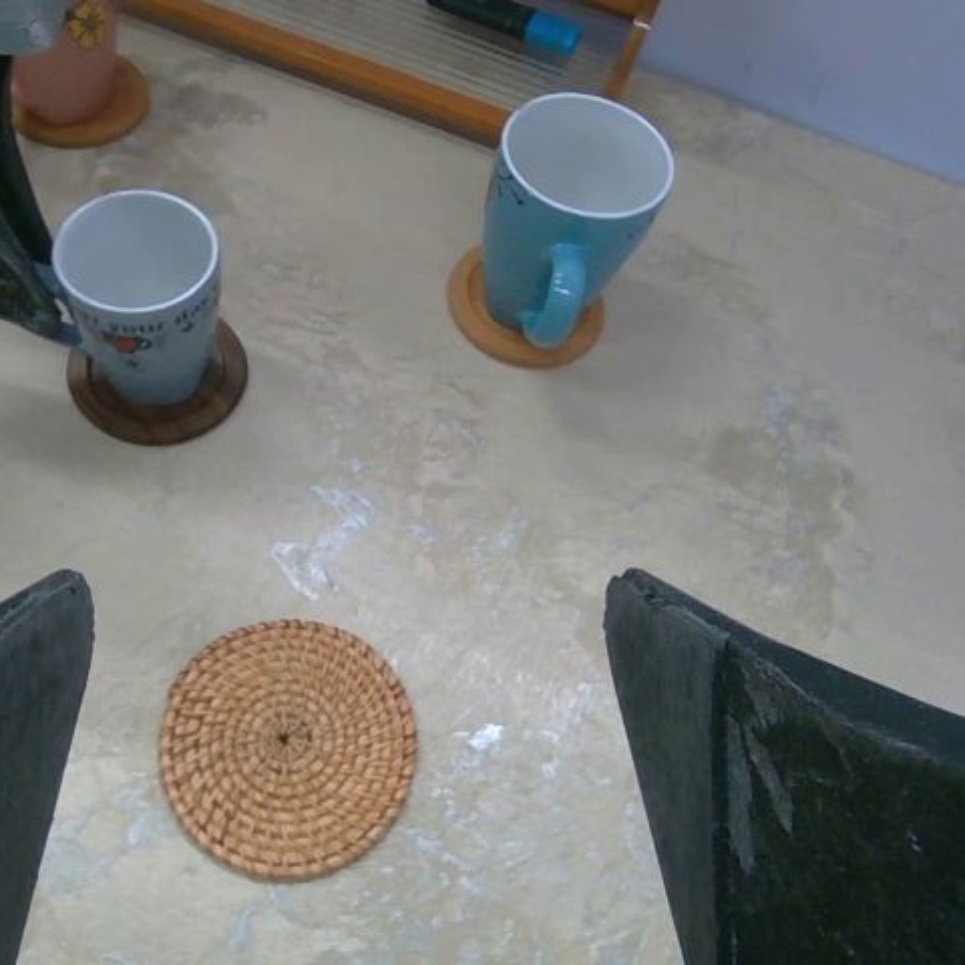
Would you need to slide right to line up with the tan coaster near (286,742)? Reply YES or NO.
NO
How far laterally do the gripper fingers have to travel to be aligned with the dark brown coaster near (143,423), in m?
left by 0.103 m
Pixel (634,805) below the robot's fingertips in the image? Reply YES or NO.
YES
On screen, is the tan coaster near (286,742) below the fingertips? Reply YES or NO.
YES
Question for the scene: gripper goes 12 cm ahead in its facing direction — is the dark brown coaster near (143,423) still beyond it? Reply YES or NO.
YES
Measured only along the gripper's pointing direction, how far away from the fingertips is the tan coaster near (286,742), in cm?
about 6.5 cm
